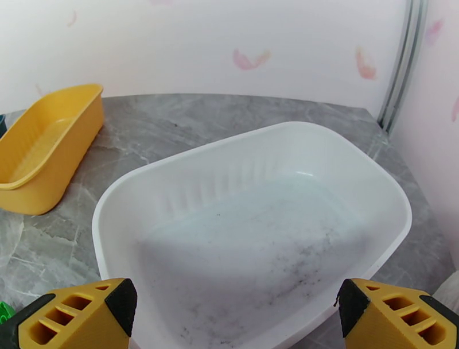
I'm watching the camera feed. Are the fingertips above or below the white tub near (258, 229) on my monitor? below
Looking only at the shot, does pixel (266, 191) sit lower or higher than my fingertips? higher
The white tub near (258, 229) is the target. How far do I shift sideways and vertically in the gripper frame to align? right 0.8 inches and down 2.5 inches
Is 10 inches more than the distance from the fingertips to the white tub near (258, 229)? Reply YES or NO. YES
